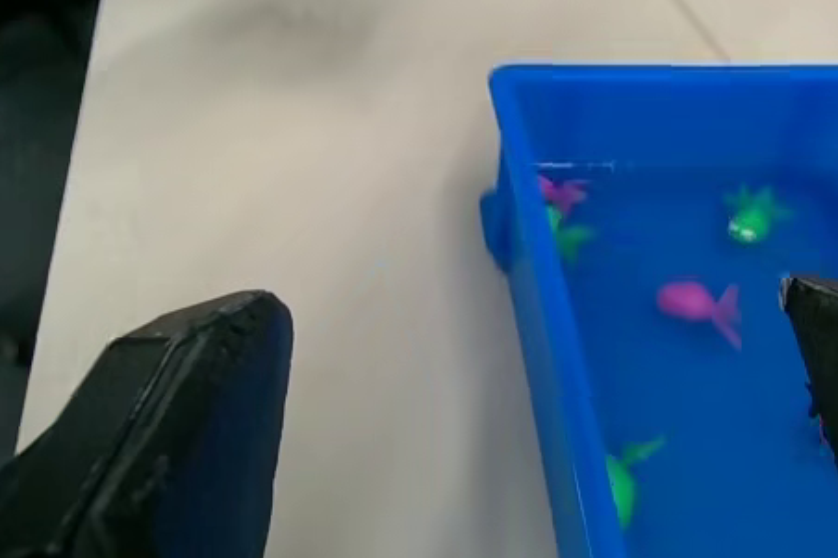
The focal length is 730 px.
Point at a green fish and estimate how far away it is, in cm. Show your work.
Position in the image: (755, 210)
Edge pixels: (736, 195), (769, 233)
Span in the image = sqrt((769 - 736)^2 + (233 - 195)^2) = 50 px
Physical span: about 2.6 cm
Depth = focal length * physical span / span in the image = 730 * 2.6 / 50 = 38.0 cm
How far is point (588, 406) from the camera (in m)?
0.21
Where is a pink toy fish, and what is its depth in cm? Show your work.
Position in the image: (681, 299)
Edge pixels: (669, 283), (739, 318)
Span in the image = sqrt((739 - 669)^2 + (318 - 283)^2) = 78 px
Physical span: about 3.5 cm
Depth = focal length * physical span / span in the image = 730 * 3.5 / 78 = 32.8 cm
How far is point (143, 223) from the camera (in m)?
0.36
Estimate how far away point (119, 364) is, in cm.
6.9
